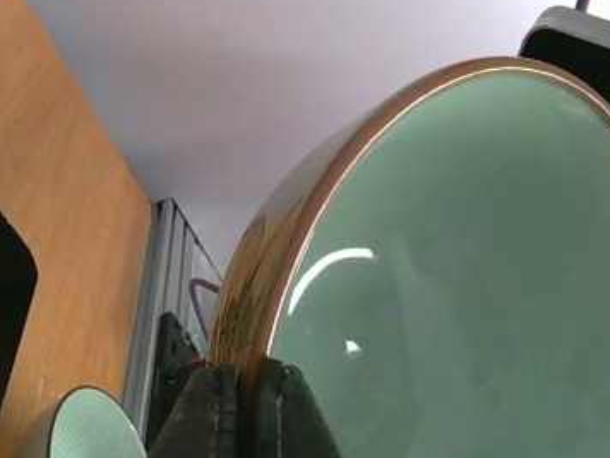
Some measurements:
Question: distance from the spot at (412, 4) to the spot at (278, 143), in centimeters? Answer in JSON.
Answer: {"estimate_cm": 23}

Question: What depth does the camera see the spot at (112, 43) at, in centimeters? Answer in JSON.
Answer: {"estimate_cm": 72}

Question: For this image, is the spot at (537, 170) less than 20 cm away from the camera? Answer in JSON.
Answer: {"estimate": true}

